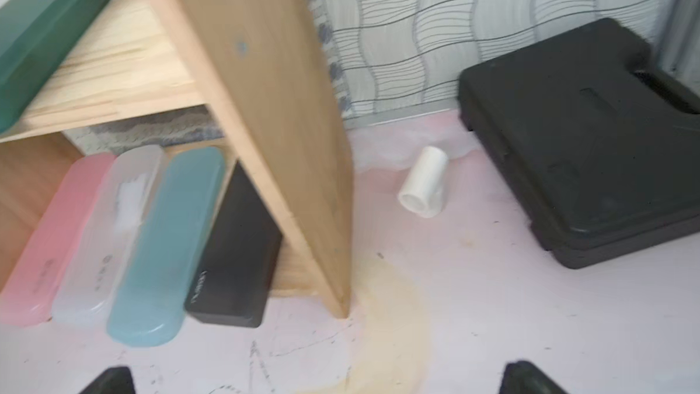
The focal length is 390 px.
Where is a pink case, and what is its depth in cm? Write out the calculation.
Position in the image: (28, 294)
Endpoints: (16, 325), (86, 156)
Apparent size = sqrt((86 - 16)^2 + (325 - 156)^2) = 183 px
Actual size: about 21.4 cm
Depth = focal length * actual size / apparent size = 390 * 21.4 / 183 = 45.6 cm
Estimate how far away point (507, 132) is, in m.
0.394
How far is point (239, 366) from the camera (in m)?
0.391
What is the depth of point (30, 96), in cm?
23.7
